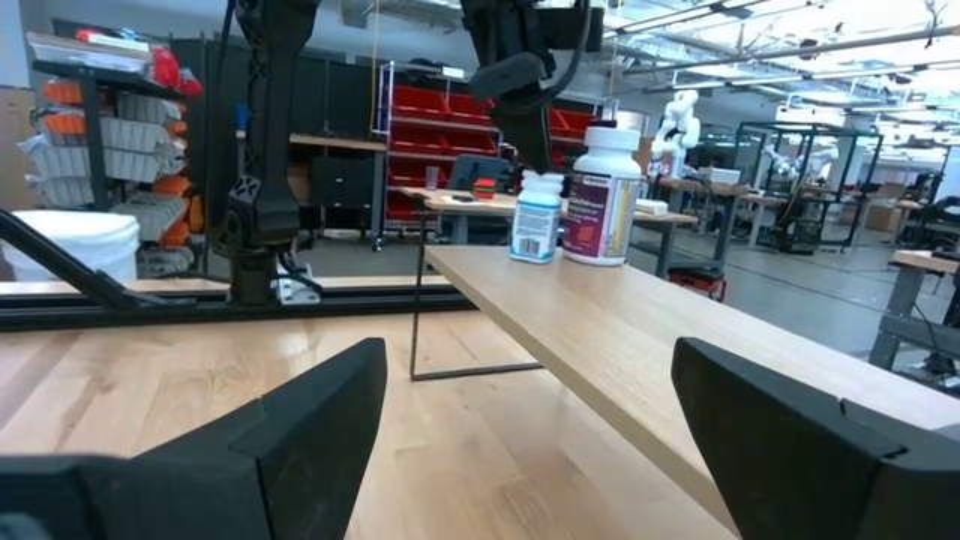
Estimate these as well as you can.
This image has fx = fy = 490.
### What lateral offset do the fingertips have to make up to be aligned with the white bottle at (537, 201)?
Right: 3.9 centimeters.

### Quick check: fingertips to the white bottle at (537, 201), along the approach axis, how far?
33.1 centimeters.

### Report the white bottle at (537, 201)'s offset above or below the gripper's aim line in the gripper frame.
Down: 3.8 centimeters.

